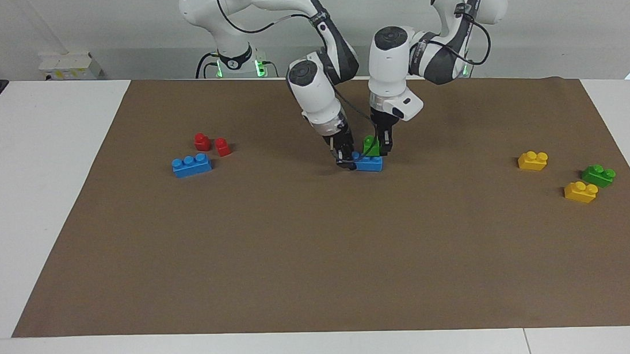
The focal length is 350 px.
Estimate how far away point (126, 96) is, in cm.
117.4
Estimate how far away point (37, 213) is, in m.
0.926
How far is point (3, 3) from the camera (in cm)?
163.5
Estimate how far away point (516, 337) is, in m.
0.777
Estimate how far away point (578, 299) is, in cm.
82.9
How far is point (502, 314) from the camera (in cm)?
80.3
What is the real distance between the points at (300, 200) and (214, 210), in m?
0.230
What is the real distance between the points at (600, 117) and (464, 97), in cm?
44.5
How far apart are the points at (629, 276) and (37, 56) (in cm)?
263.4
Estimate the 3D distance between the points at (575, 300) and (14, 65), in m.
2.682
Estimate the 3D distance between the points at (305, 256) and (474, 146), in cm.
59.6
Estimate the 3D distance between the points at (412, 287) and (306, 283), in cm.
25.1
